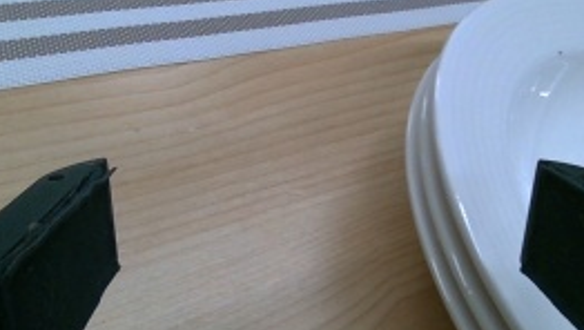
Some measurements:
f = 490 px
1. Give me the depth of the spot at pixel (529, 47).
18.0 centimetres
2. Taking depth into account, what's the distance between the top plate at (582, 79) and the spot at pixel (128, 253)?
18.4 centimetres
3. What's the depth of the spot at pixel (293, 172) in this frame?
18.1 centimetres
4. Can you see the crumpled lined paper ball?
No
